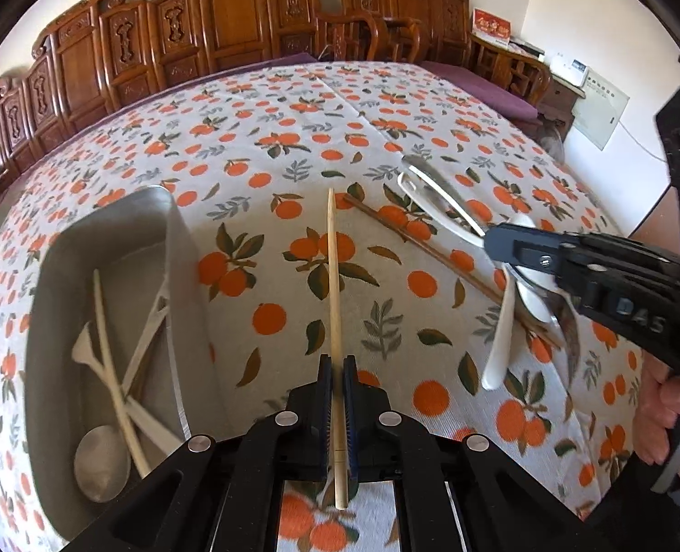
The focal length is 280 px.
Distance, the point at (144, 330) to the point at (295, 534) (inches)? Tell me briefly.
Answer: About 5.7 inches apart.
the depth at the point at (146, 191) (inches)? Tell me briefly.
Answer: Roughly 6.0 inches from the viewpoint.
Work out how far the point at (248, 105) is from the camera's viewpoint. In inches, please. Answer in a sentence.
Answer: The camera is 13.5 inches from the point at (248, 105).
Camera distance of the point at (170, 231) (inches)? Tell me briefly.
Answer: Looks like 5.2 inches.
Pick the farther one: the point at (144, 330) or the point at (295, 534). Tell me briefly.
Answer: the point at (144, 330)
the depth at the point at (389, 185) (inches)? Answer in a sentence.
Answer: The camera is 9.4 inches from the point at (389, 185).
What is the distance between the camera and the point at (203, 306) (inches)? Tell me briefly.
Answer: About 6.6 inches.
